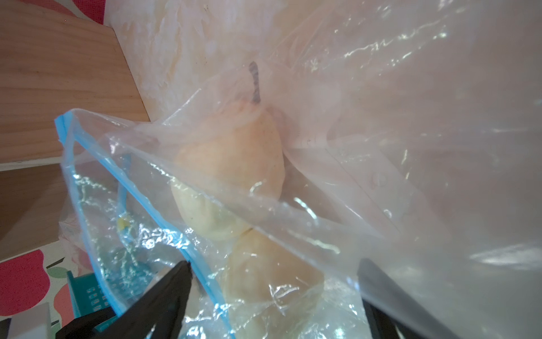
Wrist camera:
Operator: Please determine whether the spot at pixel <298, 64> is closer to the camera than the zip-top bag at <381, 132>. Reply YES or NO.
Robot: NO
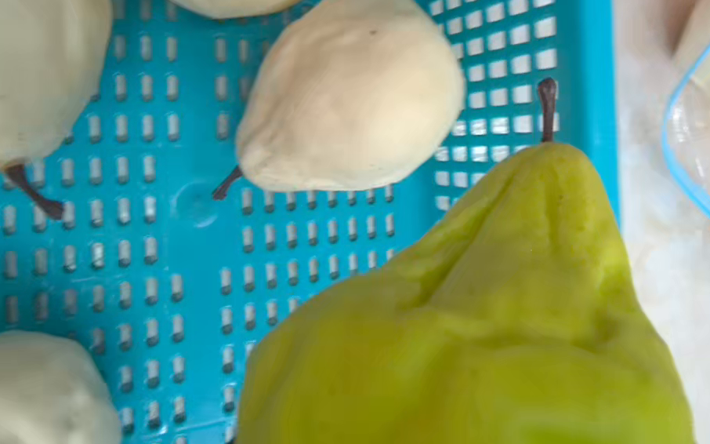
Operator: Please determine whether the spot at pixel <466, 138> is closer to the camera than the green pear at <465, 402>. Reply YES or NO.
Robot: NO
